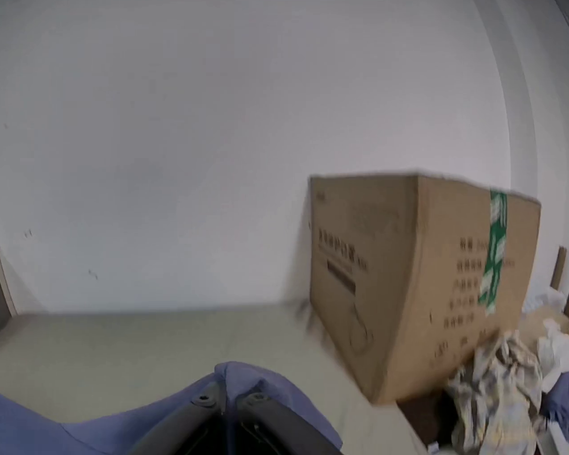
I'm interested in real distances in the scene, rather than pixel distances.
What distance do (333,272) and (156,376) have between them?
0.589m

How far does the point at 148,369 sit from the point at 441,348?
30.00 inches

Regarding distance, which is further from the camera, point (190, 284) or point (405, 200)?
point (190, 284)

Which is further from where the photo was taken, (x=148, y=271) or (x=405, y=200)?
(x=148, y=271)

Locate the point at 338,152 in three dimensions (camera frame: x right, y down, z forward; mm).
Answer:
(218, -300, 986)

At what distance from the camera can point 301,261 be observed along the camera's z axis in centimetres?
102.9

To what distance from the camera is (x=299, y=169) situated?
3.171 feet

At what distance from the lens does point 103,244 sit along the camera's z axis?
84.3 cm

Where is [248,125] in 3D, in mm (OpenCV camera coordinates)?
(-121, -381, 900)

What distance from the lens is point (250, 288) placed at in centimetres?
100.0

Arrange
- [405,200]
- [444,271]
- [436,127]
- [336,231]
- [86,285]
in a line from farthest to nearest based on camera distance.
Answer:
[436,127] > [86,285] > [336,231] > [444,271] > [405,200]

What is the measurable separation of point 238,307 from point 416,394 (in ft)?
2.331

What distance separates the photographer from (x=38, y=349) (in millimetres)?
515

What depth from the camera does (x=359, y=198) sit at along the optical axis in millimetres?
586

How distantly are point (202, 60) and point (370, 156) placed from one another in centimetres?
74.8

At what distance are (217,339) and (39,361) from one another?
636mm

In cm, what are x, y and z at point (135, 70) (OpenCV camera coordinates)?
(-52.9, -64.8, 76.6)

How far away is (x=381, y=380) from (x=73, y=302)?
4.039 feet

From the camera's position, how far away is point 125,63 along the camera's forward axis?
2.457ft

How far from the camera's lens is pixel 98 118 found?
0.763m

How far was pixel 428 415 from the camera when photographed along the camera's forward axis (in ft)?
1.393

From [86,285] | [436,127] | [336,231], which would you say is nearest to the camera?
[336,231]

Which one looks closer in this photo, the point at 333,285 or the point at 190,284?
the point at 333,285
